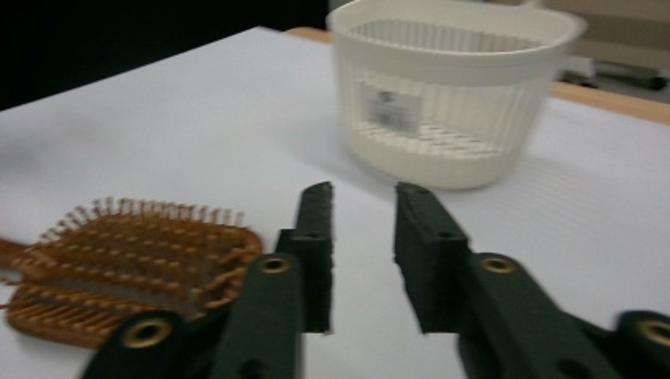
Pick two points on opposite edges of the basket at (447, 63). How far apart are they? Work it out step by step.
Real size ~ 13.2 cm
Edge pixels: (340, 94), (545, 94)
Size in the image = 545 - 340 = 205 px
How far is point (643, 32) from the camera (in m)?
1.03
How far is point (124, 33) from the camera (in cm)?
115.7
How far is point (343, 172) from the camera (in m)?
0.27
